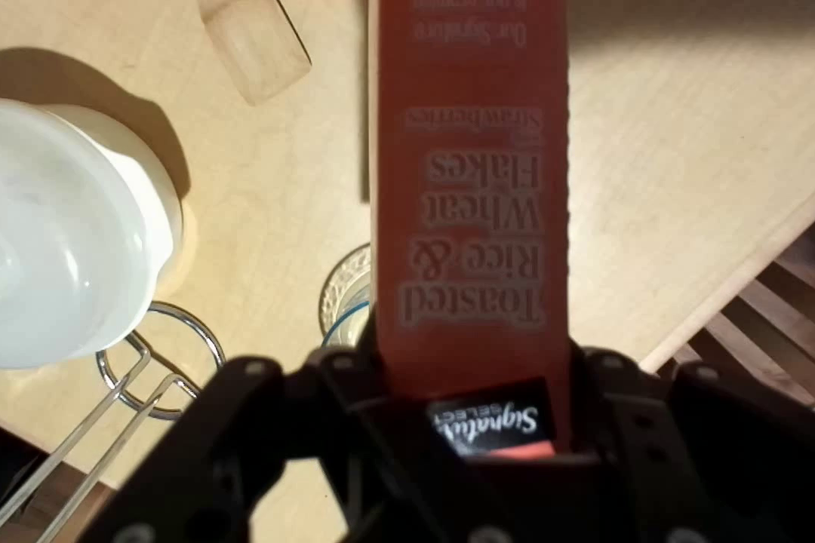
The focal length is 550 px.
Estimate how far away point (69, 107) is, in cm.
45.2
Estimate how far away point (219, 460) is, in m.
0.09
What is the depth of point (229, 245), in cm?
50.3
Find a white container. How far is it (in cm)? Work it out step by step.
Pixel: (22, 208)
Edge pixels: (22, 103), (22, 366)
Span in pixels = 366 - 103 = 263 px
True span: about 18.8 cm
Distance = focal length * true span / span in pixels = 550 * 18.8 / 263 = 39.3 cm
